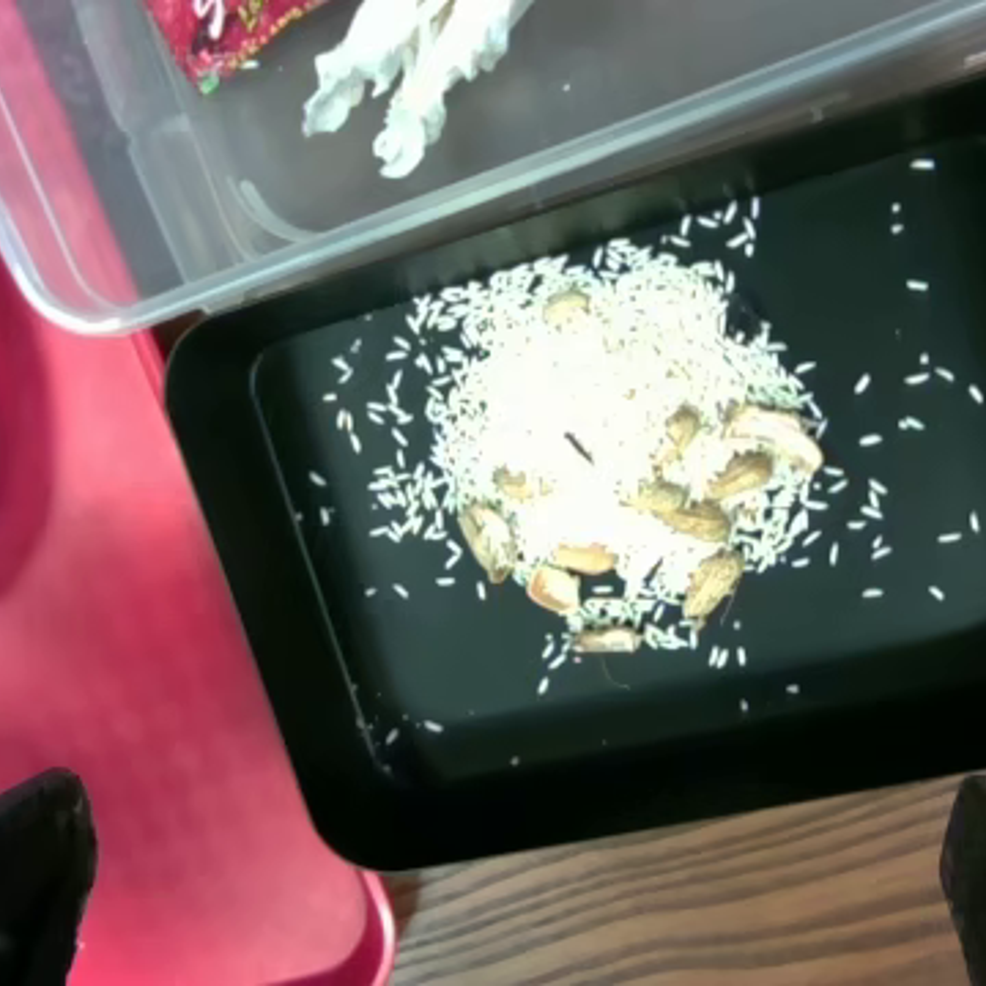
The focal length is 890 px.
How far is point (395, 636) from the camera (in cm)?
31.0
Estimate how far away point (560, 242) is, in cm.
27.3
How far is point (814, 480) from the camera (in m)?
0.28
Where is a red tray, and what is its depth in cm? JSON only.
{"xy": [72, 666], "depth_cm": 33.1}
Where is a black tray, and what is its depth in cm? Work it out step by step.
Position in the image: (905, 686)
Opposite edges: (624, 186), (803, 799)
Size in pixels = √((803 - 624)² + (799 - 186)²) = 639 px
Real size ≈ 19.5 cm
Depth = focal length · real size / size in pixels = 890 · 19.5 / 639 = 27.2 cm
